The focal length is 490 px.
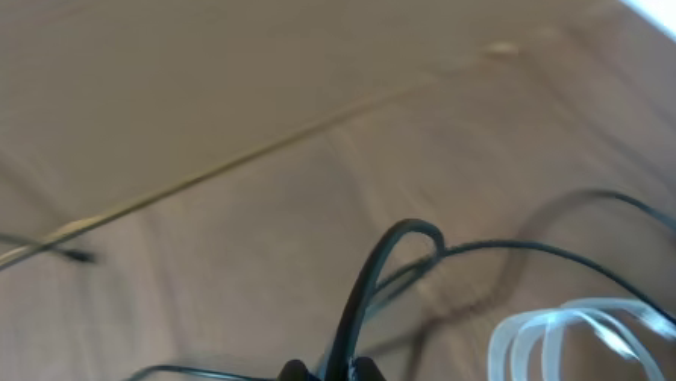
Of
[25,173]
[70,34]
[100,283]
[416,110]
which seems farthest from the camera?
[416,110]

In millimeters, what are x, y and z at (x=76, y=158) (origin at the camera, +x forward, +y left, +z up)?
(402, 216, 26)

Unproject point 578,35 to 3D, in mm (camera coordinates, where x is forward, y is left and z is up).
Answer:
(518, -248, 159)

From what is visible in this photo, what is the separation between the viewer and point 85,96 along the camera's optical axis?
1.193ft

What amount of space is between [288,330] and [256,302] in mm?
37

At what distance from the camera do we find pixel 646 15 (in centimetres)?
51.1

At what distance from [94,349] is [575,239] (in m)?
0.400

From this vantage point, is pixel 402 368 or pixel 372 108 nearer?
pixel 402 368

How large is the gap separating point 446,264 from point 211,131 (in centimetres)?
23.3

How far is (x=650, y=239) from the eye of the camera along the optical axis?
0.388 meters

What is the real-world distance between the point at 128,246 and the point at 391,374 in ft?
0.857

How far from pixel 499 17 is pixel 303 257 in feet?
0.954

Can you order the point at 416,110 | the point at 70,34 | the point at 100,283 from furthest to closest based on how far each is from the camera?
the point at 416,110
the point at 100,283
the point at 70,34

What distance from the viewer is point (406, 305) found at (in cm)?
38.2

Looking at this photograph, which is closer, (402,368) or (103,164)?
(402,368)

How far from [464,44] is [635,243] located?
0.773 feet

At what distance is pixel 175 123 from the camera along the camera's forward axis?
417 millimetres

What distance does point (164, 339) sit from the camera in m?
0.390

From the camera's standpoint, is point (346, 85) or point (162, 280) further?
point (346, 85)

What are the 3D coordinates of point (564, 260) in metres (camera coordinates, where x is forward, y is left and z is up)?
(0.387, -0.178, -0.055)

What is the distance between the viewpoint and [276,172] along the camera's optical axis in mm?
470

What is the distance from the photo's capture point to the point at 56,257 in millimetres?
446

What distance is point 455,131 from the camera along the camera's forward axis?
18.50 inches
